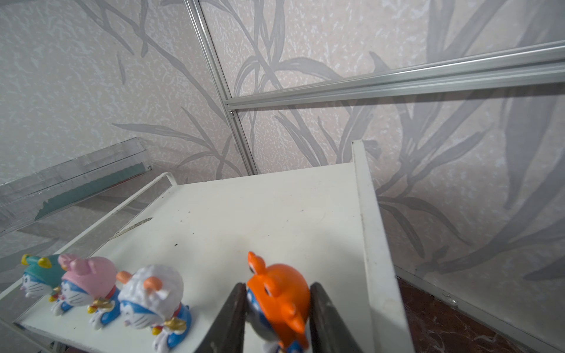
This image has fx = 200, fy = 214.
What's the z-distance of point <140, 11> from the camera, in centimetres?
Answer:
53.5 cm
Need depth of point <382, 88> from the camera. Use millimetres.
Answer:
293 mm
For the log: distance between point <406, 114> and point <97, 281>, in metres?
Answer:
0.408 m
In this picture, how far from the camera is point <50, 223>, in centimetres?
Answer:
51.3 cm
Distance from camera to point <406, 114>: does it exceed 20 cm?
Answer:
Yep
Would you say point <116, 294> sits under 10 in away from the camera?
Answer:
Yep
